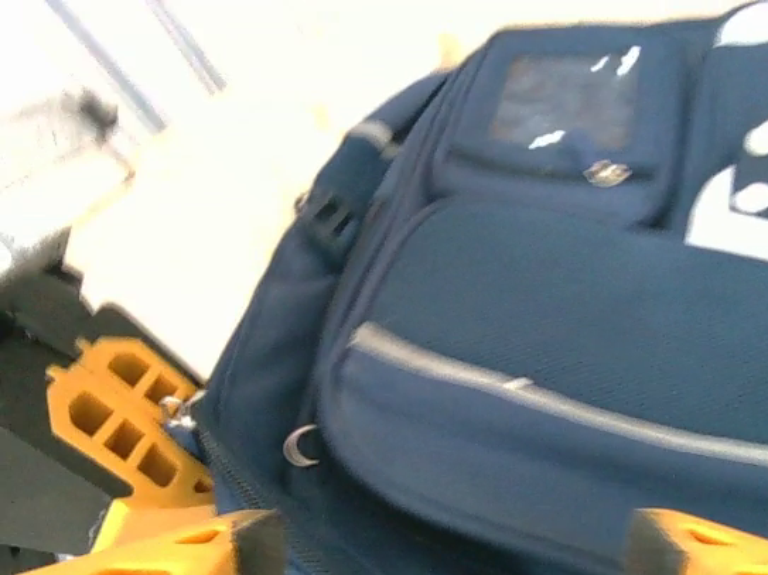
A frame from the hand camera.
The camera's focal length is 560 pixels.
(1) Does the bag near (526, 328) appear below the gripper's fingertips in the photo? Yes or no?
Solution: no
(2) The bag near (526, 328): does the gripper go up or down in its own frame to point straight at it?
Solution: down
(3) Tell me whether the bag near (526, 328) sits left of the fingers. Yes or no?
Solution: no
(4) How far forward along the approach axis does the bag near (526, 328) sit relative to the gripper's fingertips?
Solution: 16.6 centimetres
